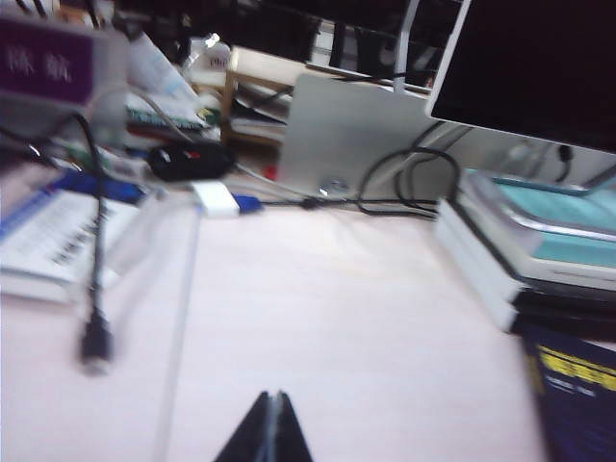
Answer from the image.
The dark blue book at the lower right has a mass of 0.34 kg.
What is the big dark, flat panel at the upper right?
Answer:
It looks like a computer monitor.
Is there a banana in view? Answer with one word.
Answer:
No
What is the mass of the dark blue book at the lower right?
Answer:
0.34 kg
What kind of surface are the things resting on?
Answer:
A pale, light-coloured desk or tabletop
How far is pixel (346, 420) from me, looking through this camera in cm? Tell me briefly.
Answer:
Estimated at 31.3 cm.
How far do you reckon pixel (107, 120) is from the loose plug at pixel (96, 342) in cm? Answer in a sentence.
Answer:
It comes to 32.4 cm.
